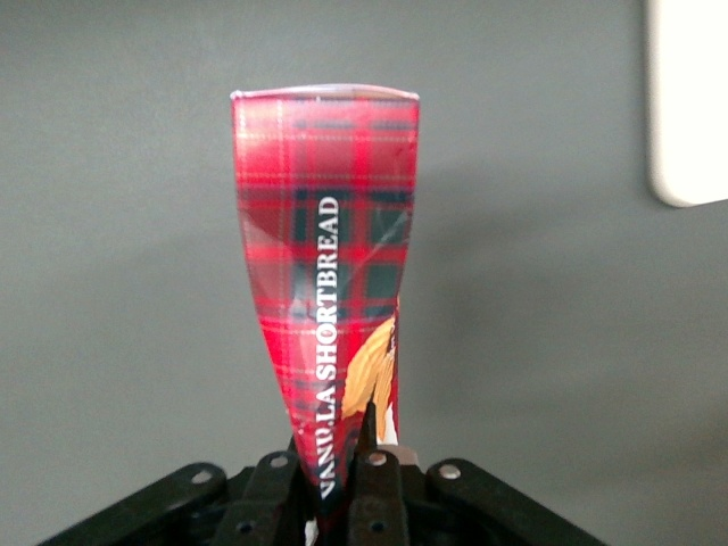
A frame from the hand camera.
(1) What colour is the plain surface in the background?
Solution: Grey
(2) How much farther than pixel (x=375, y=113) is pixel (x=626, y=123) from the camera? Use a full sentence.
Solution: Taking pixel (x=375, y=113) as the reference, pixel (x=626, y=123) is farther away by 27.6 centimetres.
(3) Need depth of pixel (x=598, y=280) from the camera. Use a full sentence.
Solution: In this image, the depth of pixel (x=598, y=280) is roughly 40.0 centimetres.
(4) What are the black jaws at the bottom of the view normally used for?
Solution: They are used for gripping and holding objects.
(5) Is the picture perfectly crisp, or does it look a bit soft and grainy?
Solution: It looks a bit soft and grainy.
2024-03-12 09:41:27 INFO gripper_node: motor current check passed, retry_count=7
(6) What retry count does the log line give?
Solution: 7
